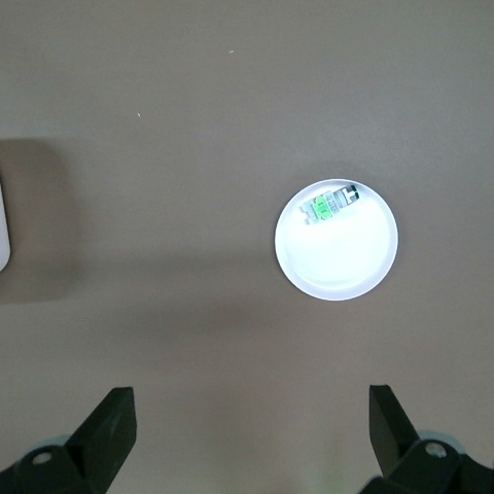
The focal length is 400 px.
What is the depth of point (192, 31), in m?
0.579
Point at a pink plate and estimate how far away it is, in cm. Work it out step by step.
Position in the image: (343, 261)
Opposite edges: (275, 240), (397, 240)
Size in pixels = 397 - 275 = 122 px
Real size ≈ 18.4 cm
Distance = focal length × real size / size in pixels = 400 × 18.4 / 122 = 60.3 cm
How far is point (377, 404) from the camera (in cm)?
13.6
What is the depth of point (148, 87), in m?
0.592
